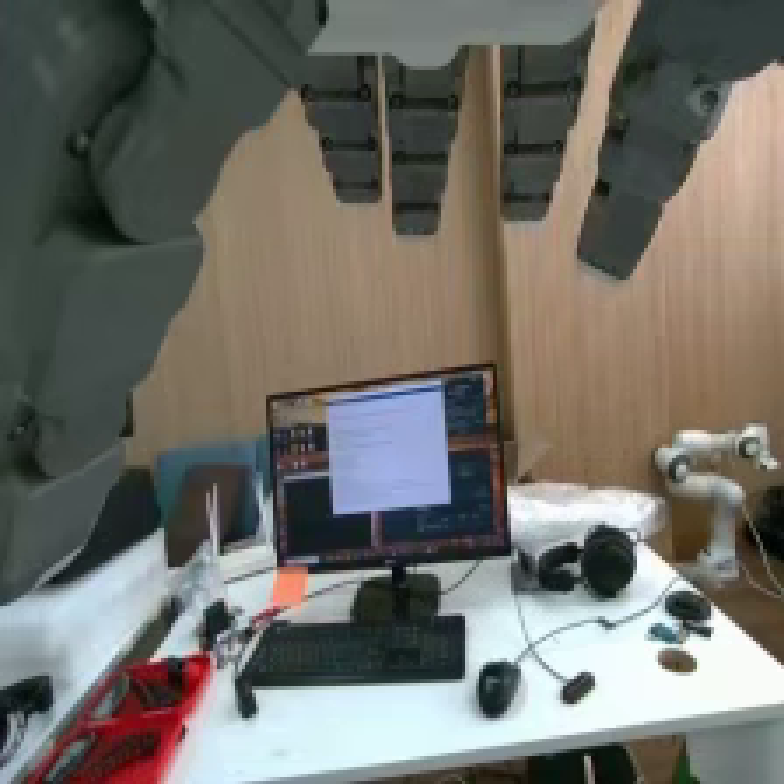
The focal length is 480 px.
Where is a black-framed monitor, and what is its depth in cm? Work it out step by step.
Pixel: (390, 470)
Edges: (273, 494), (503, 477)
Size in the image = √((503 − 273)² + (494 − 477)²) = 231 px
Real size ≈ 53.0 cm
Distance = focal length × real size ÷ size in the image = 480 × 53.0 ÷ 231 = 110.1 cm
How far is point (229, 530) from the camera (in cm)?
236.2
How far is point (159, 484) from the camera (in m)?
2.61
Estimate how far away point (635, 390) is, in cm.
260.0
